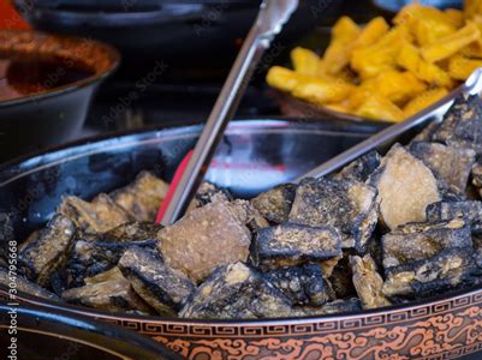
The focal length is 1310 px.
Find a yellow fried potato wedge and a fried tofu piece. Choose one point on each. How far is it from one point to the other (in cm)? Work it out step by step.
Yellow fried potato wedge: at (451, 43), depth ≈ 105.4 cm
Fried tofu piece: at (237, 297), depth ≈ 64.0 cm
Difference in the image plane ≈ 23.2 cm
Depth difference = 105.4 - 64.0 = 41.4 cm
Straight-line distance = √(difference in the image plane² + depth difference²) = √(23.2² + 41.4²) = 47.5 cm
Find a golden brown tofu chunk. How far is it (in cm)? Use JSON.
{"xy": [206, 240], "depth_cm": 69.2}
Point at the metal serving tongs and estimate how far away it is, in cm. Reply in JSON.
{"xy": [475, 84], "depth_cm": 91.6}
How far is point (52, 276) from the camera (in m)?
0.73
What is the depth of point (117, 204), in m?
0.83
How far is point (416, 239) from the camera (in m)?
0.69
